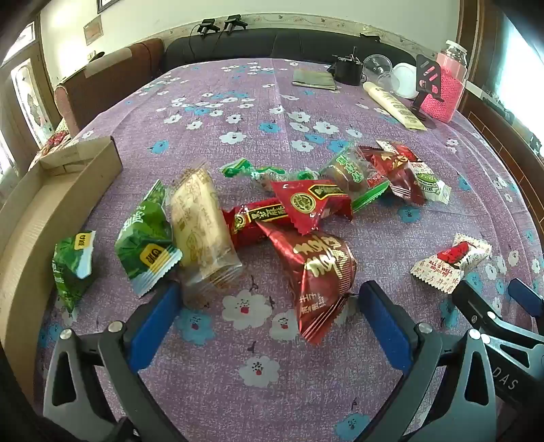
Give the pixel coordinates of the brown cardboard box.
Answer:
[51, 203]

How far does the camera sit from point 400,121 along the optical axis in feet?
0.774

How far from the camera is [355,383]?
8.0 centimetres

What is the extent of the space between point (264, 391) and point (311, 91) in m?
0.368

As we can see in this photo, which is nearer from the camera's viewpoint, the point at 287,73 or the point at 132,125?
the point at 132,125

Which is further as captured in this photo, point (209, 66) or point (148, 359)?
point (209, 66)

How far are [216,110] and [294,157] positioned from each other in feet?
0.457

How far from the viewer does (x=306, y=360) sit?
90 millimetres

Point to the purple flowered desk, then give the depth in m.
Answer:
(272,101), 0.251 m

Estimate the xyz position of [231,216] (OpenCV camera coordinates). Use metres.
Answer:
(-0.023, -0.005, 0.125)

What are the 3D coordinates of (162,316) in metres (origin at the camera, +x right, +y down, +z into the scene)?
(-0.050, 0.042, 0.081)

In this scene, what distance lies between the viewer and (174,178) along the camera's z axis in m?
0.164

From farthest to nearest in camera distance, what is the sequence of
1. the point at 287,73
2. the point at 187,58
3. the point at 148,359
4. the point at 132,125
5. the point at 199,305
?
the point at 187,58, the point at 287,73, the point at 132,125, the point at 199,305, the point at 148,359

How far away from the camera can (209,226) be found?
0.111m

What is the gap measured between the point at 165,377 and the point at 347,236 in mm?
141

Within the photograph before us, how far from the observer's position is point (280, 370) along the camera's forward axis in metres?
0.087

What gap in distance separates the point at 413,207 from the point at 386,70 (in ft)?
1.200

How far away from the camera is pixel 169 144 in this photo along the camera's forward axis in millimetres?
197

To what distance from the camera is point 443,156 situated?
19.4cm
